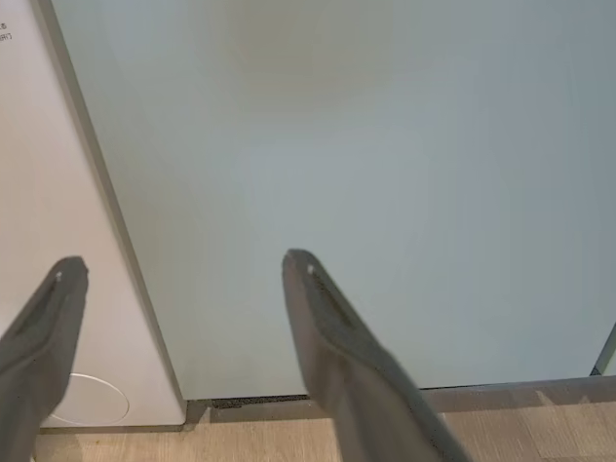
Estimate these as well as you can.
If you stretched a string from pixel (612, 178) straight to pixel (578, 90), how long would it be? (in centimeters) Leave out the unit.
8.6
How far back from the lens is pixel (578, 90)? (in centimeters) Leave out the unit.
34.5
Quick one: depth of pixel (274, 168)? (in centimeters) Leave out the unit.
34.6
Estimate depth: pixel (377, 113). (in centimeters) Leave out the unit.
33.2
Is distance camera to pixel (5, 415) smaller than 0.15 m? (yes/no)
yes
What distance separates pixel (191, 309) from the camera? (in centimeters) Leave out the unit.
42.7
